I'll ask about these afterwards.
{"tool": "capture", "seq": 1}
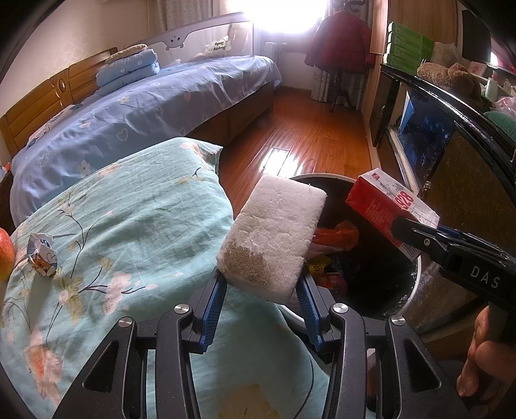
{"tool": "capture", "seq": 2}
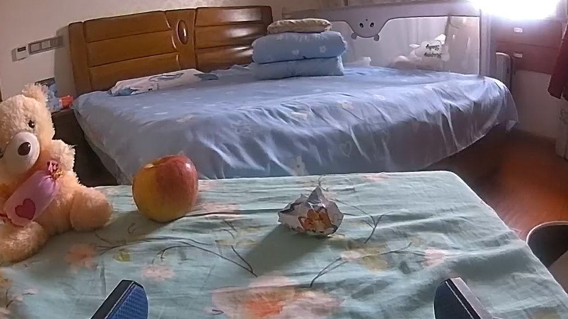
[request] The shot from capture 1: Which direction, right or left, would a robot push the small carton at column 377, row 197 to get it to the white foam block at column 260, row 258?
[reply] left
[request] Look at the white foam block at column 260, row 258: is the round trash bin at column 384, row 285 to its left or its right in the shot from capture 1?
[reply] right
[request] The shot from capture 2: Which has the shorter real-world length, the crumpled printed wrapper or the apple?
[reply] crumpled printed wrapper
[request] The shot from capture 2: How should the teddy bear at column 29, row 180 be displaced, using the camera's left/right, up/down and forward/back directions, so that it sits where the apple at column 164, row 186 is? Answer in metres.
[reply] right by 0.173, down by 0.008, forward by 0.065
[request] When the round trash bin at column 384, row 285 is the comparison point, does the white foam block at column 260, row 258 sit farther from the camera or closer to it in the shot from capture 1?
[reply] closer
